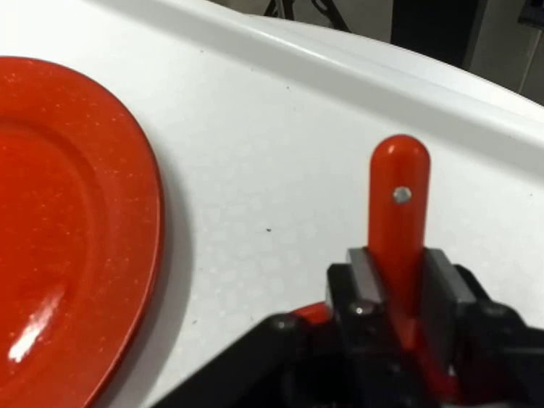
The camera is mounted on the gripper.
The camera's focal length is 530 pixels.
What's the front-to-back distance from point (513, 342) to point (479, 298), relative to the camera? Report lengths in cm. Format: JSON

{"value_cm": 2.4}

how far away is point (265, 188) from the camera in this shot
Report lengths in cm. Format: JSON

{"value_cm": 29.5}

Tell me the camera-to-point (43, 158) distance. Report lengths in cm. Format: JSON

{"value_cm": 31.3}

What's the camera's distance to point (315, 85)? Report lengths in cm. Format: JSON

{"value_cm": 31.0}

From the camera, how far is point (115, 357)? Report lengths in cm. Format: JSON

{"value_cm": 23.9}

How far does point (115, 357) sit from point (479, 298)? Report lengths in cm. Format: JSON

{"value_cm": 16.8}

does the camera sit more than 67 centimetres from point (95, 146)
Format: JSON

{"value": false}

